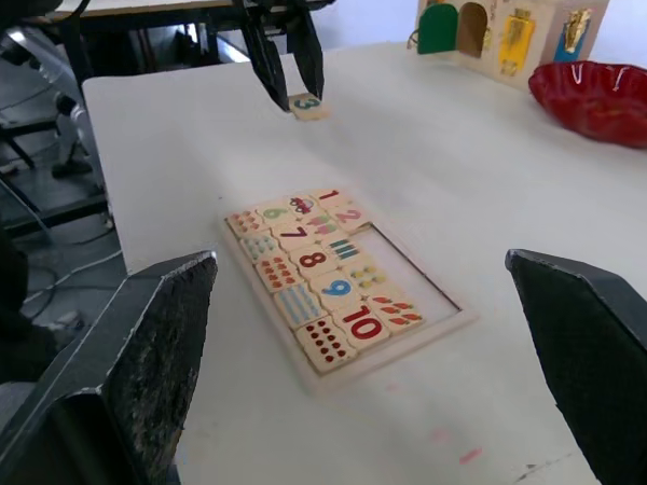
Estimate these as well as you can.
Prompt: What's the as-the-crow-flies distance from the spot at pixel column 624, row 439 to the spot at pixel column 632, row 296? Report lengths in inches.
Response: 0.9 inches

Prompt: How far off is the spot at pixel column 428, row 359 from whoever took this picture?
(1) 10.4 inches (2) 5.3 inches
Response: 1

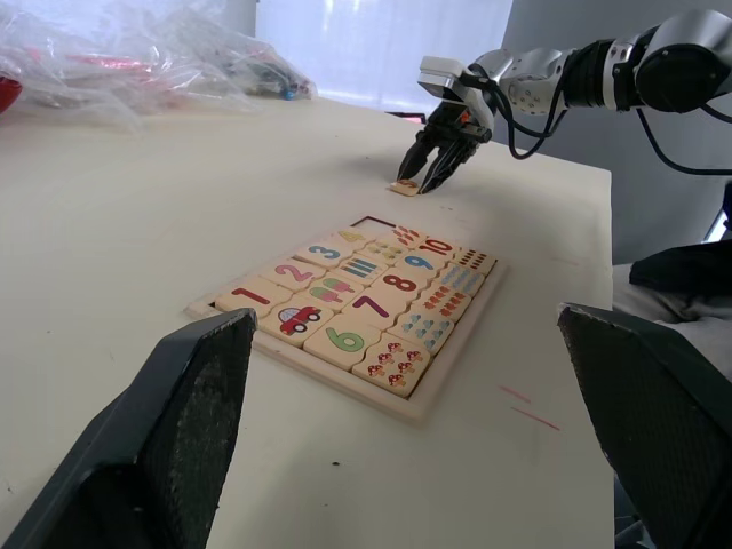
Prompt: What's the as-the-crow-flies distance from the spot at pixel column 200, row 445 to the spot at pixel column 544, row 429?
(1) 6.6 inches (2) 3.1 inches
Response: 1

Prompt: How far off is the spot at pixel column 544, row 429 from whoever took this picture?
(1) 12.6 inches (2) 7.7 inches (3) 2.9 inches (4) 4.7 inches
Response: 2

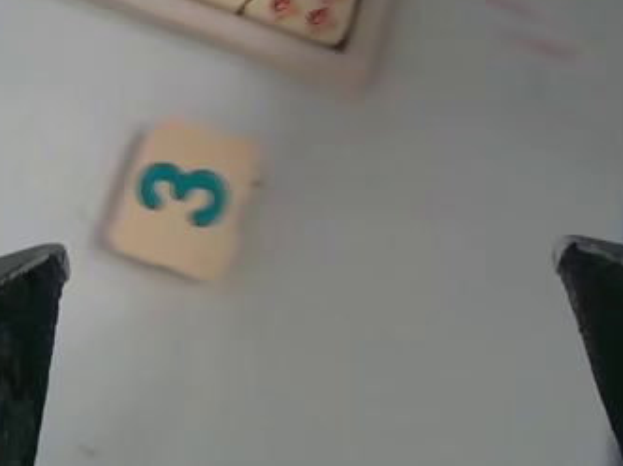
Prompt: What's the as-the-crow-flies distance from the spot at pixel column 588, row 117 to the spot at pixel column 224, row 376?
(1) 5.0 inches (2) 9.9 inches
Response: 1

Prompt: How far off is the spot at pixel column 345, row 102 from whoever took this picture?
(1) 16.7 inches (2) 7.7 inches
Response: 2

